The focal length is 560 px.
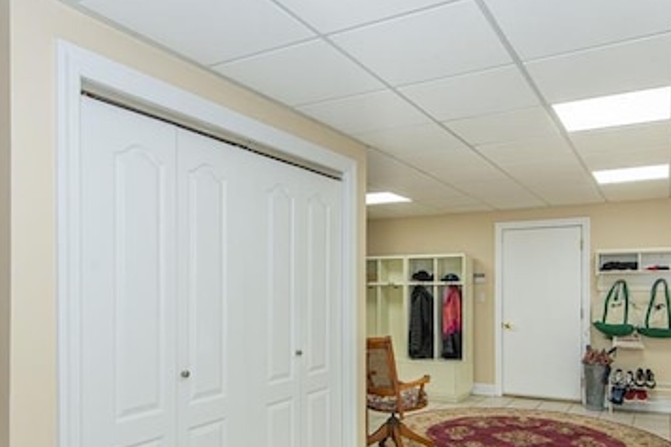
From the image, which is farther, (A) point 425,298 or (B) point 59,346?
(A) point 425,298

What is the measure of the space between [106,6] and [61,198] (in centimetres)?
75

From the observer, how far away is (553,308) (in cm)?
677

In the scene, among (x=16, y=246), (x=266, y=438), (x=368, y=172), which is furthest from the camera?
(x=368, y=172)

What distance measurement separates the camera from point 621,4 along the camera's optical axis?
6.95 ft

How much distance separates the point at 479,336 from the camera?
286 inches

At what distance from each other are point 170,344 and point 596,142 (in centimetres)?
315

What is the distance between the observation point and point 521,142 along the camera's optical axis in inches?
159

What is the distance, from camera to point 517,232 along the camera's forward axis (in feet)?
23.4

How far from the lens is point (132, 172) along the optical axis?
2.50 m

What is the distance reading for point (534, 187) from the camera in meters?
5.70

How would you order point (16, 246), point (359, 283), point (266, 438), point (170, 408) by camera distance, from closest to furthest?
point (16, 246), point (170, 408), point (266, 438), point (359, 283)

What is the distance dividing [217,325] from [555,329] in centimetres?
514

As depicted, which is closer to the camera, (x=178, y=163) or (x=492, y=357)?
(x=178, y=163)

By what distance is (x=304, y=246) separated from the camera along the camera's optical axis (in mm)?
3561

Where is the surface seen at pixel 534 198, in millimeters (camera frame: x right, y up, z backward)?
(2269, 265, -6348)

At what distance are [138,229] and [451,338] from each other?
5.18 meters

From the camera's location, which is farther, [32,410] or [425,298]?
[425,298]

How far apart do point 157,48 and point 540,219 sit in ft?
18.2

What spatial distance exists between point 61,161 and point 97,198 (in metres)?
0.22

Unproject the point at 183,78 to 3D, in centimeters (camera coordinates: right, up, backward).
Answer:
(-70, 67, -274)

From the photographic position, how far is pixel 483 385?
7122mm

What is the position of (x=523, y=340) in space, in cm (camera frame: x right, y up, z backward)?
(238, -149, -693)
